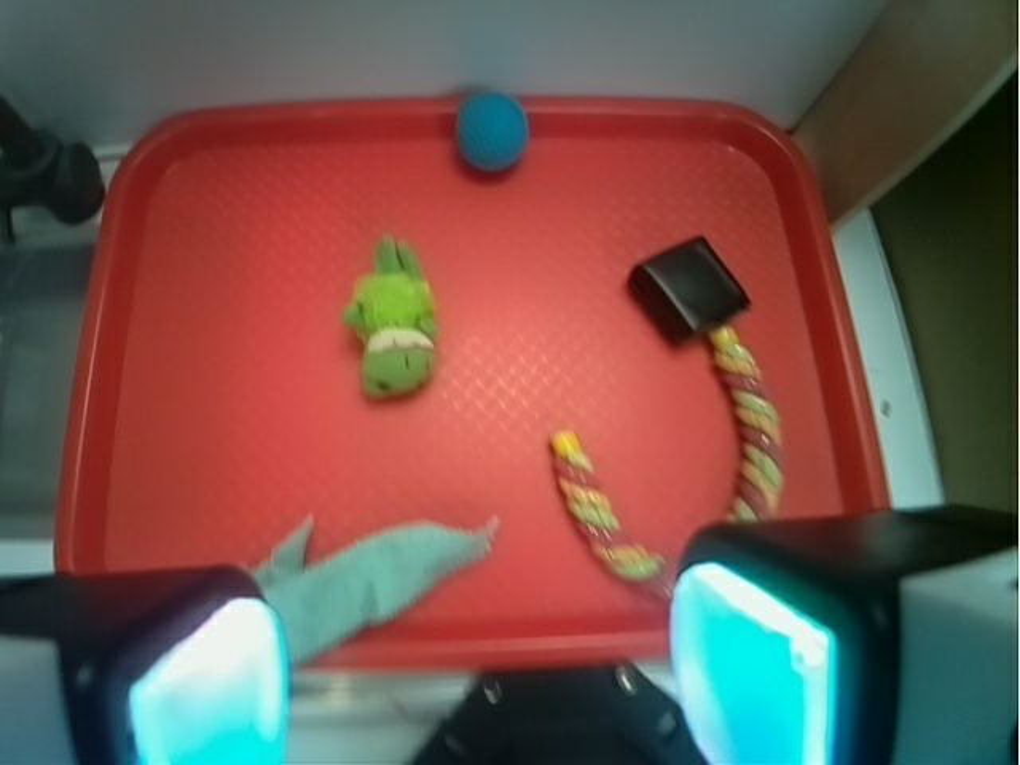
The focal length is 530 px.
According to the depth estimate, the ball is 11 in from the camera.
